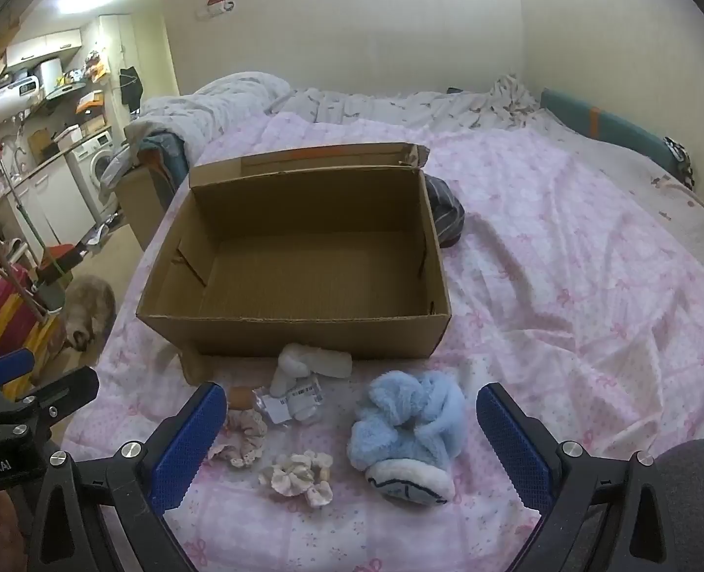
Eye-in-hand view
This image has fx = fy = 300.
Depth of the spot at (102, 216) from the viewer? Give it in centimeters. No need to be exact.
The distance from the camera to the spot at (102, 216) is 195 cm.

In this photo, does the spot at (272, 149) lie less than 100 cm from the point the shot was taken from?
yes

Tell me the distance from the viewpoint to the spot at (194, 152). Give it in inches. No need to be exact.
The depth of the spot at (194, 152) is 23 in.

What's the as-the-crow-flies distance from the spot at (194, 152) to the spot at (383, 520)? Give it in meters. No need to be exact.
The vector from the spot at (194, 152) to the spot at (383, 520) has a length of 0.74 m.

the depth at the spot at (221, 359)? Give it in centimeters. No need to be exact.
The z-distance from the camera to the spot at (221, 359) is 29 cm.

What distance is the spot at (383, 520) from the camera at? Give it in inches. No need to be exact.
The camera sees the spot at (383, 520) at a depth of 7 in.

